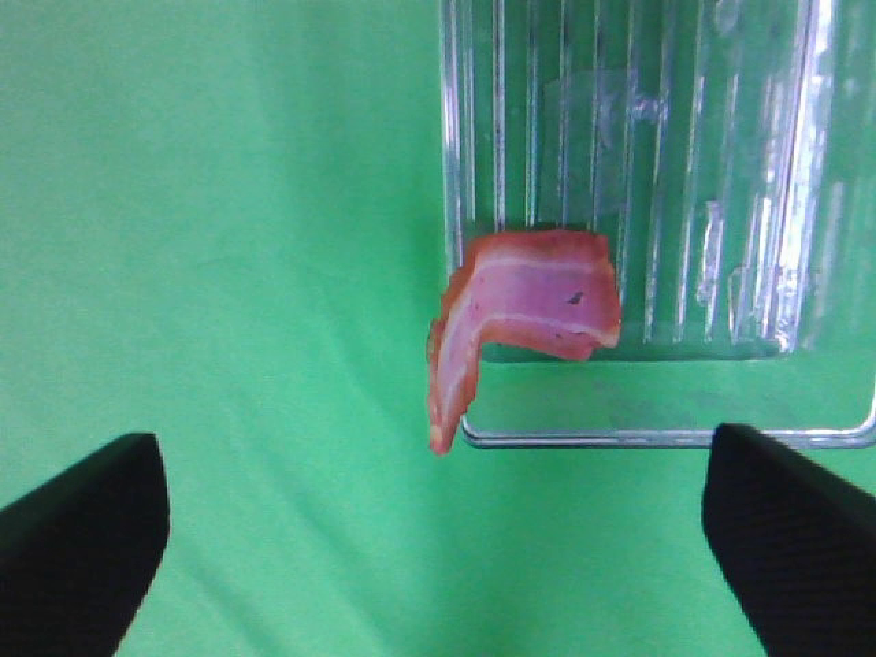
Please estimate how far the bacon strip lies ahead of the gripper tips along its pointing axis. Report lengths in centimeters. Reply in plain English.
Around 12.7 cm forward.
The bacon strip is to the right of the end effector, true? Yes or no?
Yes
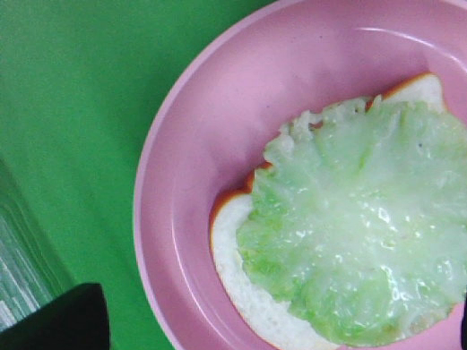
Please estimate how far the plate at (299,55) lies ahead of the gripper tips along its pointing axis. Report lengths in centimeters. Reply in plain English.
Around 11.1 cm forward.
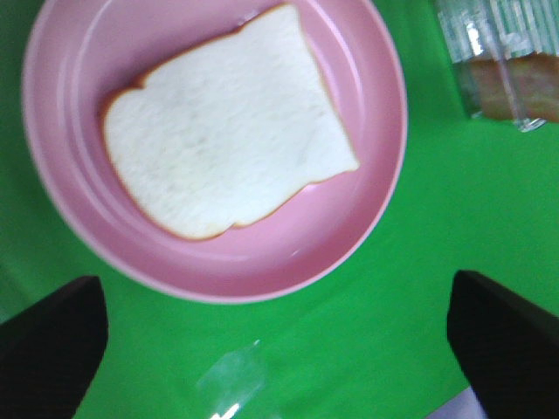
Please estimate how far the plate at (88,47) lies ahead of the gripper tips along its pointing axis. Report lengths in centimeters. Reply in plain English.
Around 12.3 cm forward.
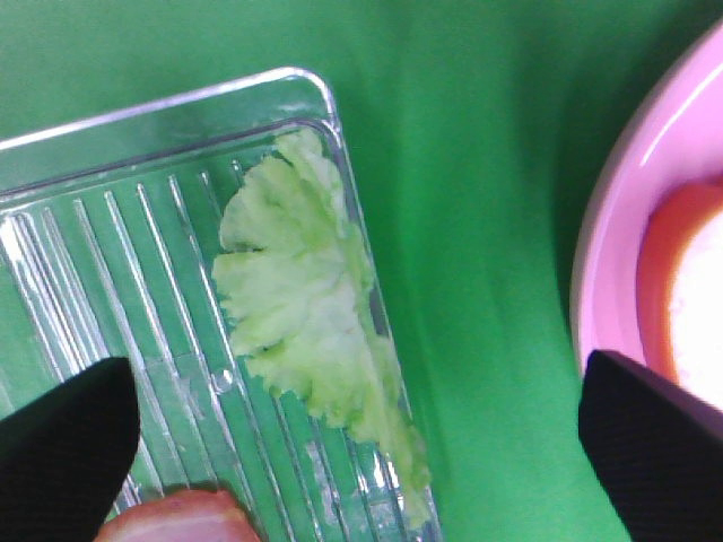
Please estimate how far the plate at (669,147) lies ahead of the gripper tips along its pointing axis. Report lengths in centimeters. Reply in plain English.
Around 6.6 cm forward.
